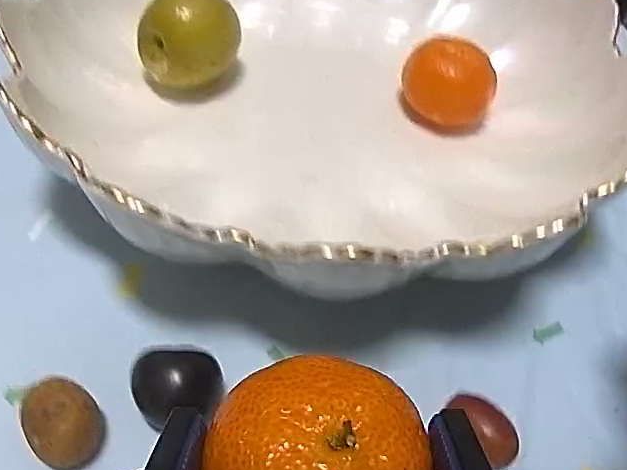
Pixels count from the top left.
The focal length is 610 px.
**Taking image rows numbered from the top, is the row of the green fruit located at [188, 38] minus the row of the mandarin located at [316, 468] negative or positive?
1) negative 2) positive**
1

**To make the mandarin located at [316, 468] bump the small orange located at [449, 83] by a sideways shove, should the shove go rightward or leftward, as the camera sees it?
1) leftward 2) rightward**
2

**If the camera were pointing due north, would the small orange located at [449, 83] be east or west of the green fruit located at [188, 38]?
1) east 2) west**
1

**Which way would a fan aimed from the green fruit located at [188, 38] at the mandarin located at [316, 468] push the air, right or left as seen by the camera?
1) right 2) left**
1

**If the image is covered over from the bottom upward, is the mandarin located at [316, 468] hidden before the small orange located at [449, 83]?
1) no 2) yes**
2

